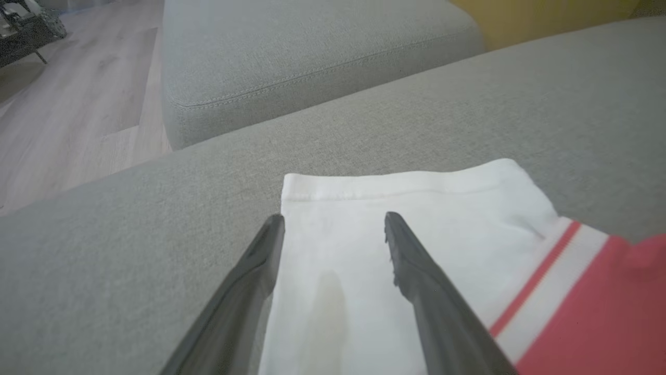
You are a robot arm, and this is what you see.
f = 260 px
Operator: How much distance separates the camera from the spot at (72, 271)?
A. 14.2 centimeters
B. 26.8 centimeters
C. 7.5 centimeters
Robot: A
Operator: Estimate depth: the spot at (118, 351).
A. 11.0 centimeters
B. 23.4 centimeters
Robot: A
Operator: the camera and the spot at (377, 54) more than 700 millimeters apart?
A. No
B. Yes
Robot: A
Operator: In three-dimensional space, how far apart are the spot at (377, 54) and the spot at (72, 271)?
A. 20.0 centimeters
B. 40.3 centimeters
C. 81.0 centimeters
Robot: B
